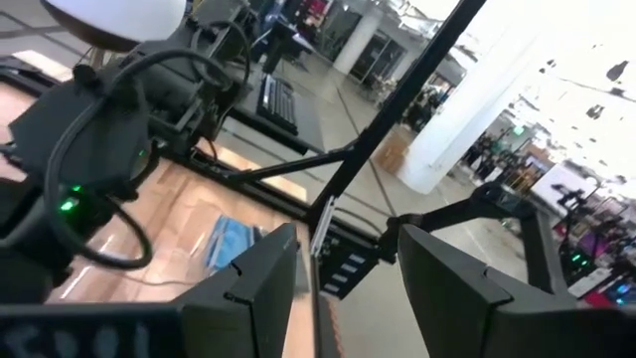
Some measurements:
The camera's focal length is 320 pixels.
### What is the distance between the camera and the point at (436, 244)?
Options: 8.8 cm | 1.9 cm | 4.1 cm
8.8 cm

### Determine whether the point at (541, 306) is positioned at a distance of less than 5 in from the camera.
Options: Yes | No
Yes

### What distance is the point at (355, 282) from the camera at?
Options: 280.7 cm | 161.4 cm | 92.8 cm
92.8 cm

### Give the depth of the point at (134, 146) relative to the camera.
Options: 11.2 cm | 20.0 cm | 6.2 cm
20.0 cm

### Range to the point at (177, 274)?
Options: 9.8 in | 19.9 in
19.9 in

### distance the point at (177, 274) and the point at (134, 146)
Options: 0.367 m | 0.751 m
0.367 m

